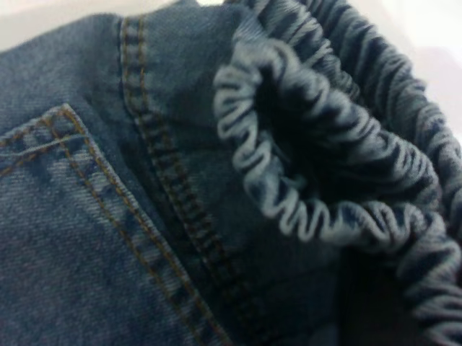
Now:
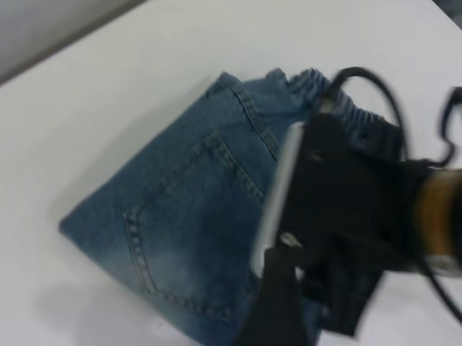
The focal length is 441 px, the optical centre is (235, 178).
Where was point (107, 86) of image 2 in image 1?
out of view
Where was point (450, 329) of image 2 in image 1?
out of view
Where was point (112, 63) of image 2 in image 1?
out of view
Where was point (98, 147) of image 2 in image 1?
out of view
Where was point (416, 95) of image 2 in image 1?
out of view
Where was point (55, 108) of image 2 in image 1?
out of view
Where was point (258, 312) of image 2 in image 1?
on the gripper
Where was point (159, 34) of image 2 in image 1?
out of view
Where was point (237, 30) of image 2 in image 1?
out of view
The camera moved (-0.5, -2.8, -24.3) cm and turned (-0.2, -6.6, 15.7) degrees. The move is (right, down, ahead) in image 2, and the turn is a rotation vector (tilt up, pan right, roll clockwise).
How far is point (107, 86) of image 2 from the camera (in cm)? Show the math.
Match in image 1: out of view, so can't triangulate
Estimated depth ≈ 41.7 cm
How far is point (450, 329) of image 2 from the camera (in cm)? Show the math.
Match in image 1: out of view, so can't triangulate
Estimated depth ≈ 41.3 cm
